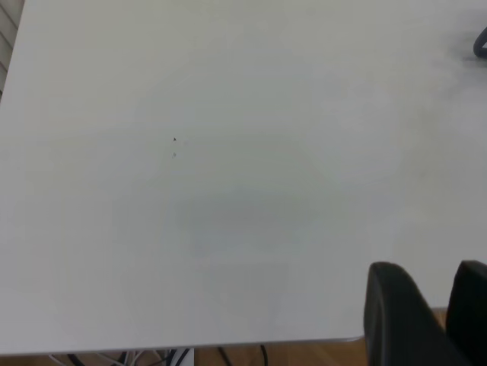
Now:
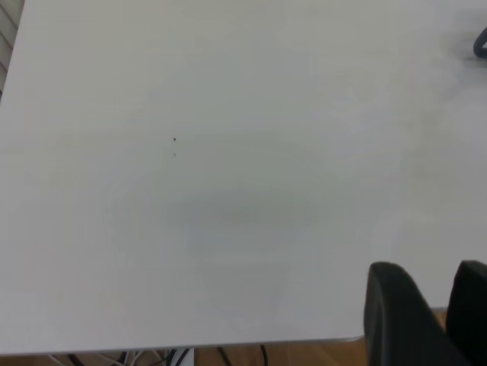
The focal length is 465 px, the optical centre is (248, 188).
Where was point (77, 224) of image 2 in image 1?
[78, 224]
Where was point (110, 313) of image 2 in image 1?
[111, 313]
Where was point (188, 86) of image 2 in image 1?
[188, 86]
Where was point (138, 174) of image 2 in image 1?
[138, 175]
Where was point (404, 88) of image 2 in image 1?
[404, 88]
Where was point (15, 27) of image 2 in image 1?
[15, 27]
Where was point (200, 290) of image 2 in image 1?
[200, 291]
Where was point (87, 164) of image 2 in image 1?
[88, 164]
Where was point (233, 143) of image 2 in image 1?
[233, 143]
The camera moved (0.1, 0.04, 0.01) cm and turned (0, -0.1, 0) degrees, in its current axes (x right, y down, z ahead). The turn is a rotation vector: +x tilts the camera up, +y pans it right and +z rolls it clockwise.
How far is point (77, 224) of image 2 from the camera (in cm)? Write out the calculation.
Match in image 1: (78, 224)
Lens distortion: small
With the camera's turn undone = (78, 224) rotated by (0, 0.1, 0) degrees = (79, 224)
Disparity in x = 79 - 77 = 2 px, too small to triangulate
Estimated depth ≈ 49.5 cm
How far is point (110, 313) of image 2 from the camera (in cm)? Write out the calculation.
Match in image 1: (111, 313)
Lens distortion: small
With the camera's turn undone = (111, 313) rotated by (0, 0.1, 0) degrees = (112, 313)
Disparity in x = 112 - 110 = 2 px, too small to triangulate
Estimated depth ≈ 45.4 cm
